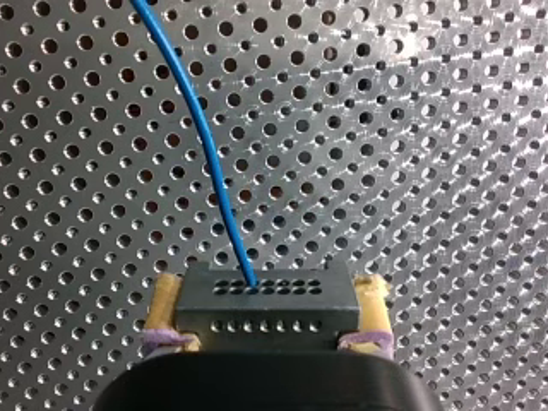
1. Depth reading at the surface at x=459, y=19? Reply in plain English.
The z-distance from the camera to the surface at x=459, y=19 is 30.4 centimetres.
2. Camera-to-surface at x=488, y=170 range? Reply in plain English.
The z-distance from the camera to the surface at x=488, y=170 is 33.1 centimetres.
3. Tell me how far into the scene the surface at x=279, y=43 sits, measured from the camera. Reply in plain English.
The camera's distance to the surface at x=279, y=43 comes out to 30.0 centimetres.
4. The surface at x=488, y=170 is how far from the surface at x=459, y=19? Reply in plain English.
Measured point to point, the surface at x=459, y=19 and the surface at x=488, y=170 are 9.3 centimetres apart.
5. How far would I have to move to get from the surface at x=269, y=348 to the surface at x=279, y=43 in a straight line? Reply in plain English.
Measured point to point, the surface at x=269, y=348 and the surface at x=279, y=43 are 23.1 centimetres apart.
6. Please report the distance between the lens and the surface at x=33, y=336. Reply in plain English.
The distance between the lens and the surface at x=33, y=336 is 32.5 centimetres.
